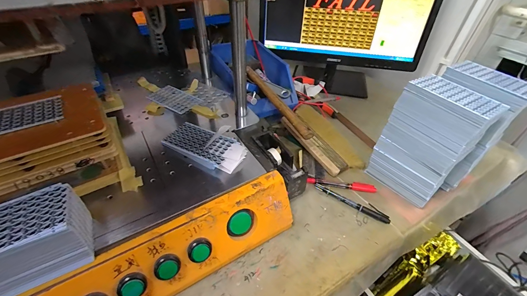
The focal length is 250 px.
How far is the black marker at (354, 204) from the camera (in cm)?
45.7
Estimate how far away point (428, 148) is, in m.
0.389
